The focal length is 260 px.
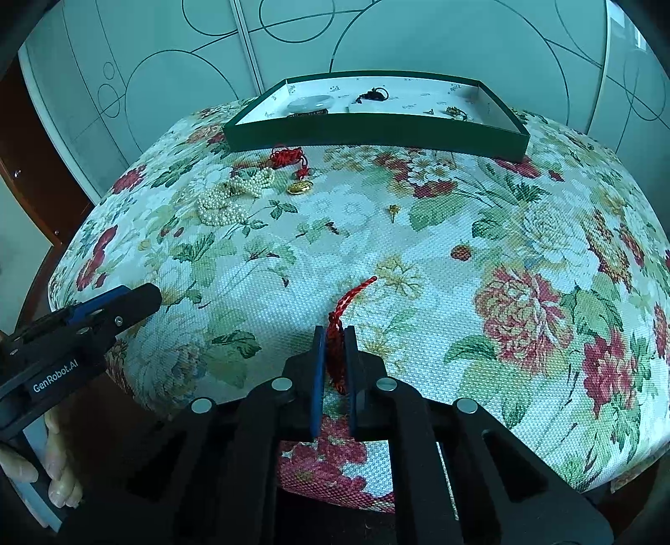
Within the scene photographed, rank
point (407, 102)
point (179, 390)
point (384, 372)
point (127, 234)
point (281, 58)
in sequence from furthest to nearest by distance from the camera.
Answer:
point (281, 58) > point (407, 102) > point (127, 234) > point (179, 390) > point (384, 372)

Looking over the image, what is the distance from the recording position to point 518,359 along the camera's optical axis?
10.8 cm

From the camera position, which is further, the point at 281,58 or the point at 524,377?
the point at 281,58

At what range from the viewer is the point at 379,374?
0.087 metres

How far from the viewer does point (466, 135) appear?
0.644 feet

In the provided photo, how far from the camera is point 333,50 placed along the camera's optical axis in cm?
35.2

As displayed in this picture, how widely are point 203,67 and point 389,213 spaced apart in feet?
1.963

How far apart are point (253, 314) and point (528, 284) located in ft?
0.566

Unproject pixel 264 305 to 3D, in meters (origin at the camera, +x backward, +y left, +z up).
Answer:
(-0.149, 0.042, -0.021)

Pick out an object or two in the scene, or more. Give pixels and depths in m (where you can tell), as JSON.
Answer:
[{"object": "red cord", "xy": [349, 299]}, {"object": "green box", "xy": [377, 136], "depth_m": 0.225}]

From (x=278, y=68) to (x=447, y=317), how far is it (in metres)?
0.546

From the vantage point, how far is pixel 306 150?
0.245 m

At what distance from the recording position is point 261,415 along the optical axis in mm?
63

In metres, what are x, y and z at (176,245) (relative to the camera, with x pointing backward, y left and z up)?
(-0.194, 0.138, 0.022)

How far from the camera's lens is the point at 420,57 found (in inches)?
12.71

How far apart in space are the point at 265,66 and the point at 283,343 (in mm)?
547

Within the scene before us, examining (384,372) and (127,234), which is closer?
(384,372)

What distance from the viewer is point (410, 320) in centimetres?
13.2
